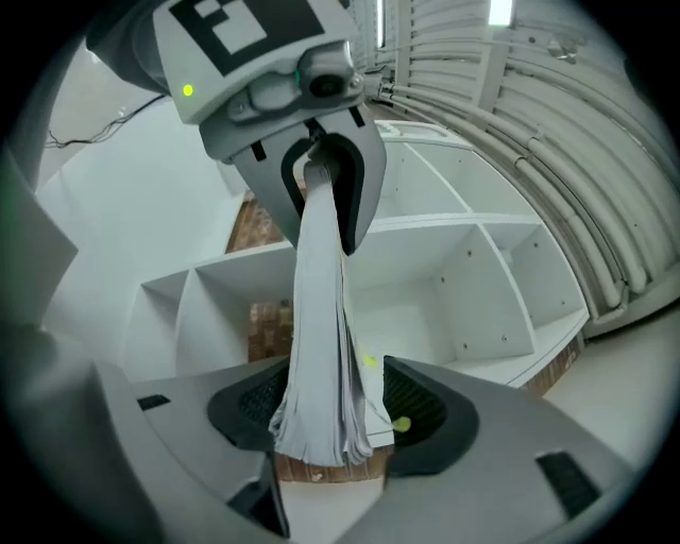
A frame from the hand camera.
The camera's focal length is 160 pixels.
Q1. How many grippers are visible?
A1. Two

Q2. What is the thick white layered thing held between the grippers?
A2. A stack of paper sheets

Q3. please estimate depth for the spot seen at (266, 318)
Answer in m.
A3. ~0.481 meters.

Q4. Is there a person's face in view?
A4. No, there is no face in view.

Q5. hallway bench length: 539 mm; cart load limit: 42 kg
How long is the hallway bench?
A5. The hallway bench is 539 mm long.

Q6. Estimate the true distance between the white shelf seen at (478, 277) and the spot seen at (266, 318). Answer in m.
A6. ~0.575 meters.

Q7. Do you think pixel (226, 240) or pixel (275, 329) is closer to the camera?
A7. Pixel (275, 329).

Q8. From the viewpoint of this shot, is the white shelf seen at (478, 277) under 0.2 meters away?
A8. No.

